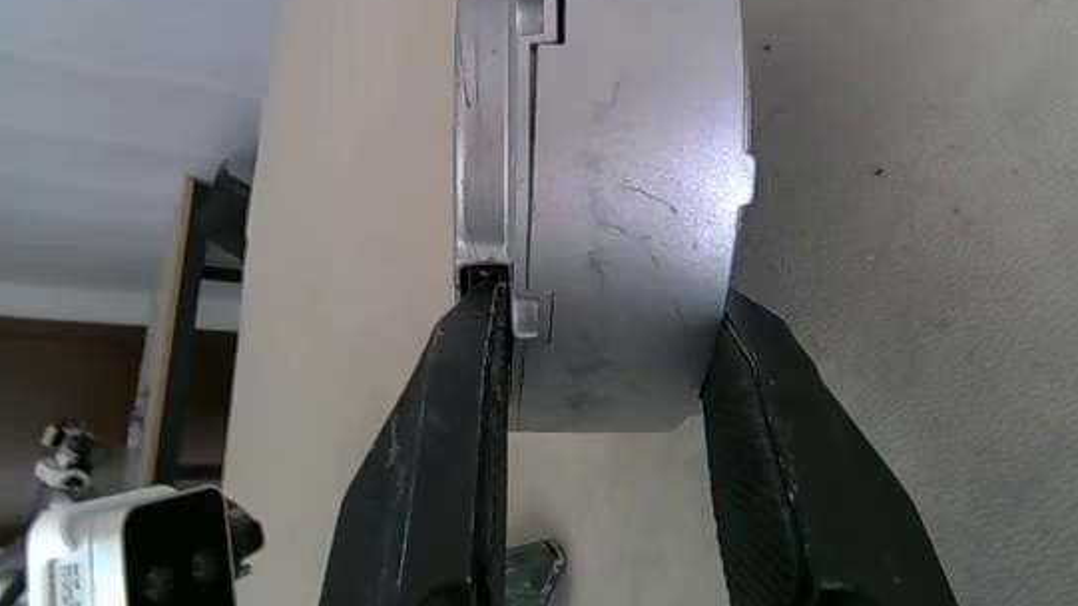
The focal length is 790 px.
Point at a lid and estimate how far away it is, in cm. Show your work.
Location: (483, 116)
Endpoints: (455, 141), (748, 141)
Span in pixels = 748 - 455 = 293 px
Physical span ≈ 3.3 cm
Distance from the camera = focal length × physical span / span in pixels = 790 × 3.3 / 293 = 8.9 cm
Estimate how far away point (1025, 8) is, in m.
0.107
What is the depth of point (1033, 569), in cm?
9.3
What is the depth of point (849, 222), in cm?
12.5
